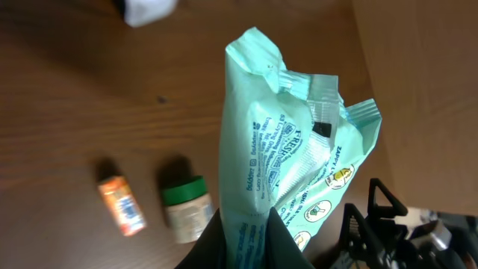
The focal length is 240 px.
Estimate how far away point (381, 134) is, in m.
0.900
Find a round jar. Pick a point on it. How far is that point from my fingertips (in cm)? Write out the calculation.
Where the fingertips would meet: at (238, 220), depth ≈ 9.5 cm
Round jar: at (187, 198), depth ≈ 34.4 cm
Forward = object depth − fingertip depth = 34.4 − 9.5 = 24.9 cm
Right of the fingertips ≈ -7.5 cm
Down from the fingertips ≈ 5.7 cm
Total distance = √(forward² + right² + down²) = √(24.9² + (-7.5)² + 5.7²) = 26.6 cm
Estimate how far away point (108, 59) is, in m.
0.359
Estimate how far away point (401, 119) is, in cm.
84.1
